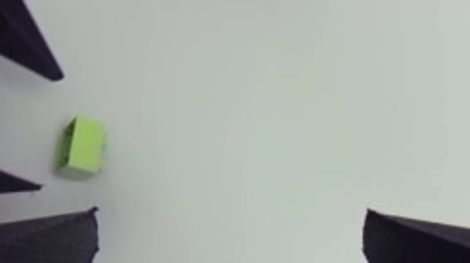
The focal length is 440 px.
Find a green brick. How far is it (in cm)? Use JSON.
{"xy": [81, 148], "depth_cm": 24.6}
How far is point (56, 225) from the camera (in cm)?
8.3
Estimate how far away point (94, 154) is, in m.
0.250
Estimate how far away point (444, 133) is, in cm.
30.4
